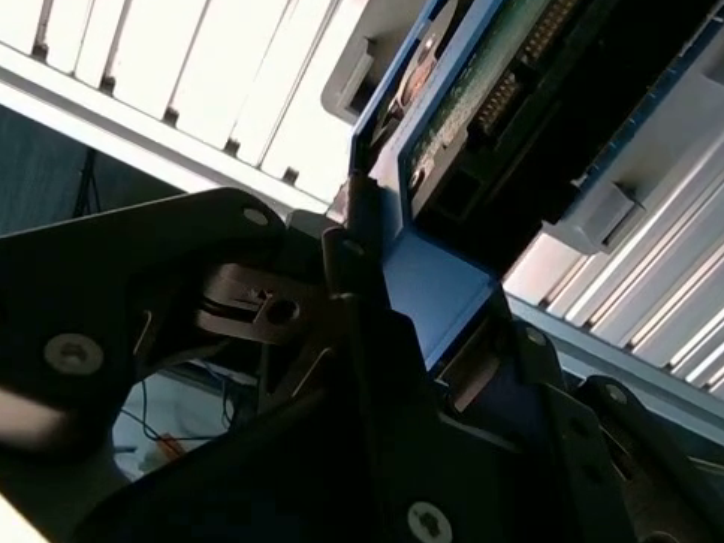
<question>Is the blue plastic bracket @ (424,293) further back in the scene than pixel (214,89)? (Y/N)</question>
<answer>N</answer>
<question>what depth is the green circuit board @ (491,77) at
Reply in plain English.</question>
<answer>From where the picture was taken, the green circuit board @ (491,77) is about 11.7 cm away.</answer>
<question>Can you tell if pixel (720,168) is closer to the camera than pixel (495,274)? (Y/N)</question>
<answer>N</answer>
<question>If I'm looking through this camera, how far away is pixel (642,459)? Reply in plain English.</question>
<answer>The depth at pixel (642,459) is 10.5 cm.</answer>
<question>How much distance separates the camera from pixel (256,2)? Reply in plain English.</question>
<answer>Seen from the camera, pixel (256,2) lies at a depth of 32.6 cm.</answer>
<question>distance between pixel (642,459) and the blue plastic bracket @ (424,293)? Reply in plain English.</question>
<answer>A string stretched from pixel (642,459) to the blue plastic bracket @ (424,293) would measure 5.2 cm.</answer>
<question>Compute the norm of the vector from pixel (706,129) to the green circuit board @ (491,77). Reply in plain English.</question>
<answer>A straight line from pixel (706,129) to the green circuit board @ (491,77) would be 29.6 cm long.</answer>
